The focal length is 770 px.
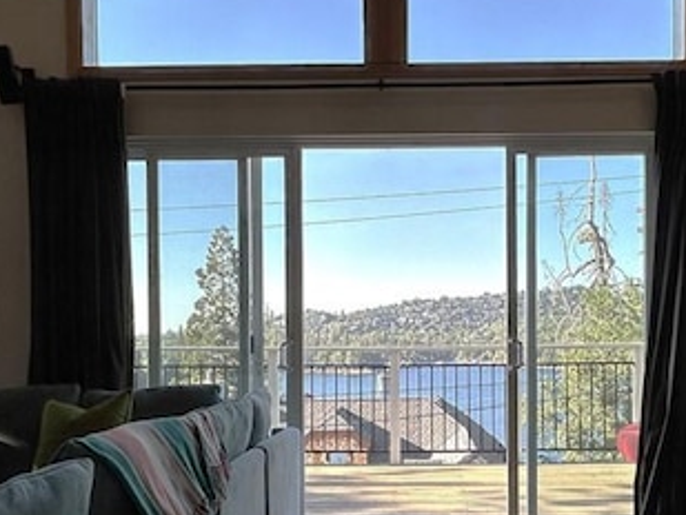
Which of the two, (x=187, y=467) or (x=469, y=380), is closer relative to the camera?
(x=187, y=467)

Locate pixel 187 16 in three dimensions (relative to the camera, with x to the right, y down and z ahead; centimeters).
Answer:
(-77, -120, 419)

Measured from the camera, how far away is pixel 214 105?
13.3 ft

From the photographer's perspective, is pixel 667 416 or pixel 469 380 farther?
pixel 469 380

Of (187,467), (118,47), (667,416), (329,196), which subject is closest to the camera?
(187,467)

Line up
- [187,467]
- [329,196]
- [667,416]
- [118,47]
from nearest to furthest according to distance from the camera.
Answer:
1. [187,467]
2. [667,416]
3. [118,47]
4. [329,196]

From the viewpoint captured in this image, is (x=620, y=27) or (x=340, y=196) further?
(x=340, y=196)

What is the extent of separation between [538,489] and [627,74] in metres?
2.12

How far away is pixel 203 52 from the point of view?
13.5ft

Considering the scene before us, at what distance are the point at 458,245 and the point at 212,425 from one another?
13.2ft

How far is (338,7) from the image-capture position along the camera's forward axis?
4072mm

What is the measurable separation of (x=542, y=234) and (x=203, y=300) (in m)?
1.77

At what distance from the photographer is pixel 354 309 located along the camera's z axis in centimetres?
664

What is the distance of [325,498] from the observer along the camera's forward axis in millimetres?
5036

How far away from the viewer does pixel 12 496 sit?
4.06 feet

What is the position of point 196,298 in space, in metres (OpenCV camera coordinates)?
(-0.74, 0.23, 4.04)

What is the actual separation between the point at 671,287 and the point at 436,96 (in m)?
1.48

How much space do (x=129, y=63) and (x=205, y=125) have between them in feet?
1.69

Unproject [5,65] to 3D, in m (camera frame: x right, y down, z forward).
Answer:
(-1.60, -0.89, 4.00)

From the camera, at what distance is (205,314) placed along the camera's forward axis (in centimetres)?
403

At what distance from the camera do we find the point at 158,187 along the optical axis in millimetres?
4080

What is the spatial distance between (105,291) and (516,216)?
2053 millimetres

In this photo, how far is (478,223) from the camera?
5.89m
